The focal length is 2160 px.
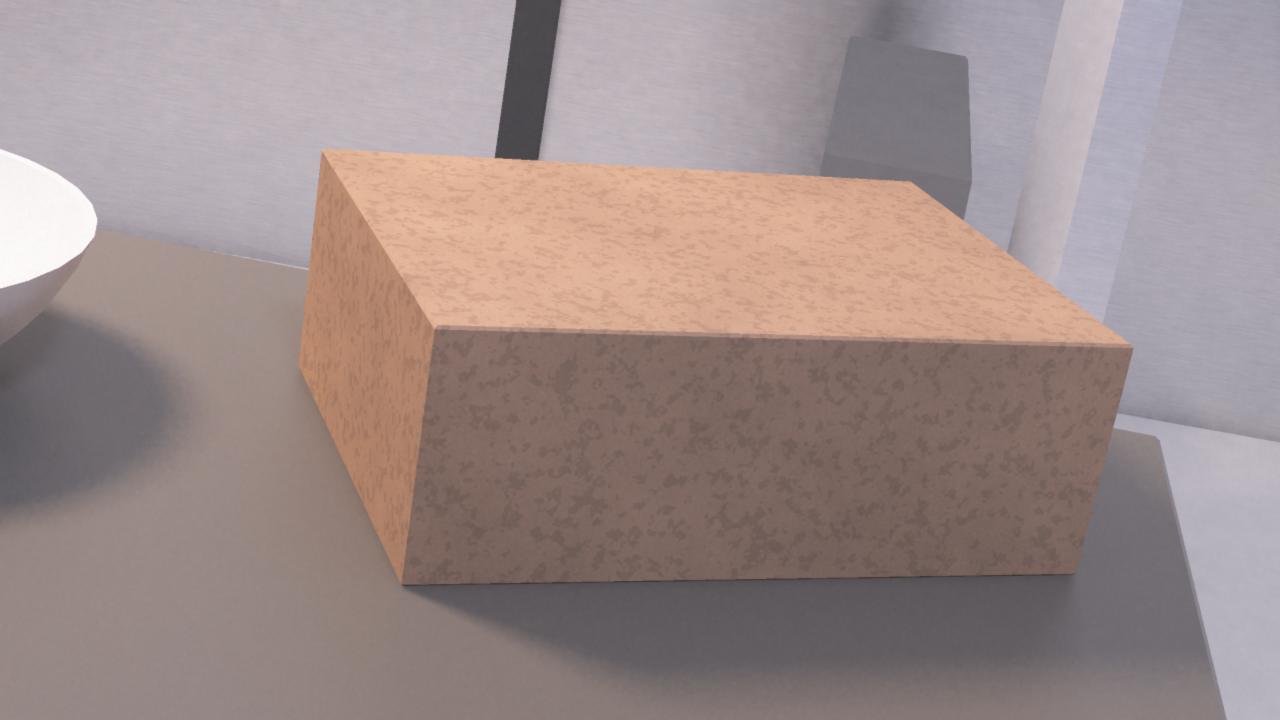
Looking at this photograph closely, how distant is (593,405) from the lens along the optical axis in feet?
1.708

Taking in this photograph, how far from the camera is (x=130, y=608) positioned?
49.3 cm

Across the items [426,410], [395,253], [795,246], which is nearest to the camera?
[426,410]

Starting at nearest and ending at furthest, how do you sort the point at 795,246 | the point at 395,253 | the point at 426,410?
the point at 426,410, the point at 395,253, the point at 795,246

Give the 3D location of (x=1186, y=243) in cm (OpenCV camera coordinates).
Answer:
(68.8, -14.7, 272.2)

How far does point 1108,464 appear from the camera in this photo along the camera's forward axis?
0.671 m

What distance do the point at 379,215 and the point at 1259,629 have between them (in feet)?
6.146

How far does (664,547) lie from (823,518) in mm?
43

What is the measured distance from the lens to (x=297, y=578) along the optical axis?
519mm

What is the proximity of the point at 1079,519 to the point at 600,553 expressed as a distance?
13.6cm

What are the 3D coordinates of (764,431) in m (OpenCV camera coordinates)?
(0.031, 0.018, 0.539)

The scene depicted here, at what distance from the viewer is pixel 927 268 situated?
0.600m

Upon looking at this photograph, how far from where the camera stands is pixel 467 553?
1.724 ft

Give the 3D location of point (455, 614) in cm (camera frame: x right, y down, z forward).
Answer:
(-4.4, 6.1, 51.5)

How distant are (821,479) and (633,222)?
9.6 centimetres

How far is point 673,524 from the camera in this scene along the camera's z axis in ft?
1.776

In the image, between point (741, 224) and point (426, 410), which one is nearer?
point (426, 410)

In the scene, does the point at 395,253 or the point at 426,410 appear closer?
the point at 426,410

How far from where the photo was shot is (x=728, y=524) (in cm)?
54.7

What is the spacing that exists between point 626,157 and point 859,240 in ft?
7.044

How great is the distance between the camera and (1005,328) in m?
0.562

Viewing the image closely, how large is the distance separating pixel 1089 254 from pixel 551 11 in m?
1.257

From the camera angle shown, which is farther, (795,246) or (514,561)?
(795,246)
